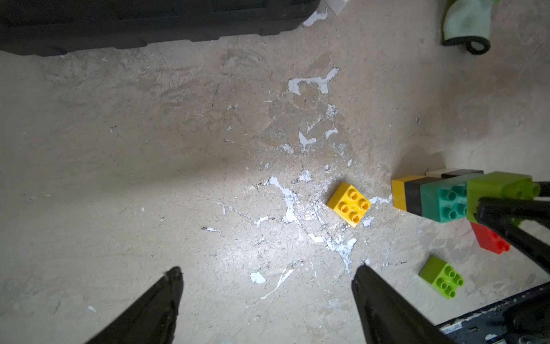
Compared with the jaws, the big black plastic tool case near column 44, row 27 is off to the left.
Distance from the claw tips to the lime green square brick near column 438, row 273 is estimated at 24.7 centimetres.
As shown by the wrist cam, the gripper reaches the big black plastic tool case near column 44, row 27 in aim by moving up.
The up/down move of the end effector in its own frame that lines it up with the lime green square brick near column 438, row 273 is 11.9 centimetres down.
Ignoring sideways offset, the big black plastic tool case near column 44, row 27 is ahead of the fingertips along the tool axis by 9.5 centimetres.
